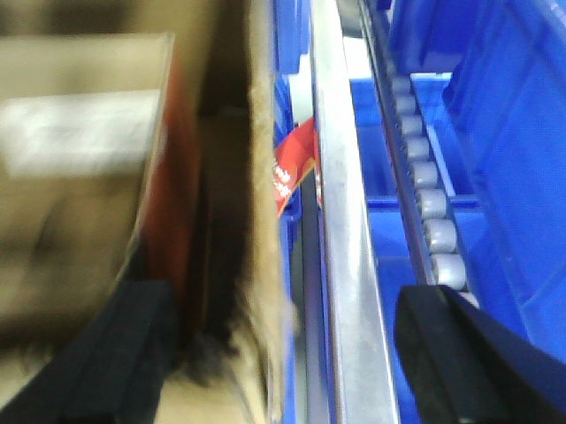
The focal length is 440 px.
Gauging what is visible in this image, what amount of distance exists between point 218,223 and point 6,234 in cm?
15.5

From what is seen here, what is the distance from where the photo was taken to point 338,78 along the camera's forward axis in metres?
0.459

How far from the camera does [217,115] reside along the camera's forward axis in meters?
0.427

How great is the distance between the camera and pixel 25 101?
30.5 cm

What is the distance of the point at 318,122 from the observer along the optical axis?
1.400ft

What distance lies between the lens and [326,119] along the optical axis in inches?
16.75

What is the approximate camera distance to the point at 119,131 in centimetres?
31.8

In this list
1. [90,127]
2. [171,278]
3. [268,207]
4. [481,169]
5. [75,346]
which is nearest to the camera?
[75,346]

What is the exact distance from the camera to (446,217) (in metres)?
0.387

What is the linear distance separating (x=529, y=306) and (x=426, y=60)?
0.297 metres

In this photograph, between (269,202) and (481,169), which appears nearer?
(269,202)

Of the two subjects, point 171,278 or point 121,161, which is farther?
point 121,161

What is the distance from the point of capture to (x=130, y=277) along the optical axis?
0.599 feet

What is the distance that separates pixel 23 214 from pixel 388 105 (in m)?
0.374

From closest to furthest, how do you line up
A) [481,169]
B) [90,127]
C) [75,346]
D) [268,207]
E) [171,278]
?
[75,346] < [268,207] < [171,278] < [90,127] < [481,169]

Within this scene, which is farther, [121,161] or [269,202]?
[121,161]

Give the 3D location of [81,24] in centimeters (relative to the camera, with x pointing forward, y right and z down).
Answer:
(33.7, -15.4, -13.4)

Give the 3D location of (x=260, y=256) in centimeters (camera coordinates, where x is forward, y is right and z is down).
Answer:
(12.4, -0.6, 1.7)

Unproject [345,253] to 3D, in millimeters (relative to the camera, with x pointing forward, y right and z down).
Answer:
(337, 49, 43)

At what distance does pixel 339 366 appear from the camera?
282 mm

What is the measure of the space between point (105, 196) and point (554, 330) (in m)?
0.337

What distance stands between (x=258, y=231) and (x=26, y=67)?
243 millimetres

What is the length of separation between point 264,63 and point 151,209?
8.6cm
